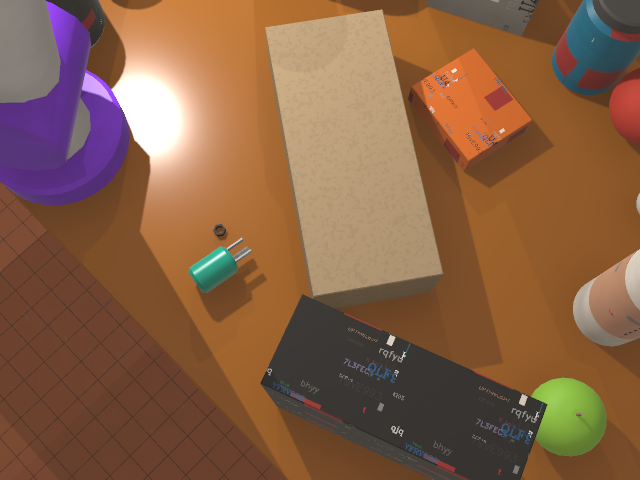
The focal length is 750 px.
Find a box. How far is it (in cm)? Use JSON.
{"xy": [400, 398], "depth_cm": 43.5}
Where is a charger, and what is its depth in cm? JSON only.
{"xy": [217, 267], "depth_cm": 63.1}
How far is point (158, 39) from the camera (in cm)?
72.8
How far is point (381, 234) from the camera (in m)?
0.605
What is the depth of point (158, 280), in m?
0.661
